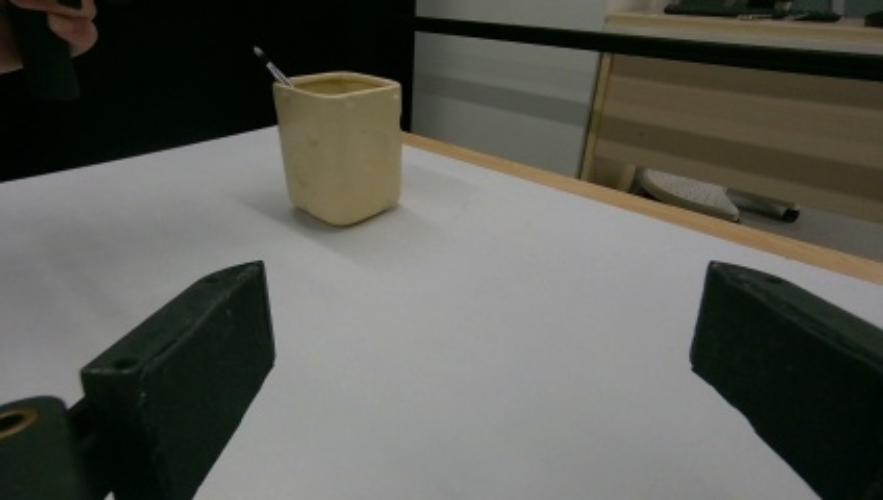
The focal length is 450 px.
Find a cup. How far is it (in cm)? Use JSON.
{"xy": [338, 111], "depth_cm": 32.6}
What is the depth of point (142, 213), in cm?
39.1
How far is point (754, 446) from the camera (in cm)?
20.8
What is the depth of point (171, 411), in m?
0.060
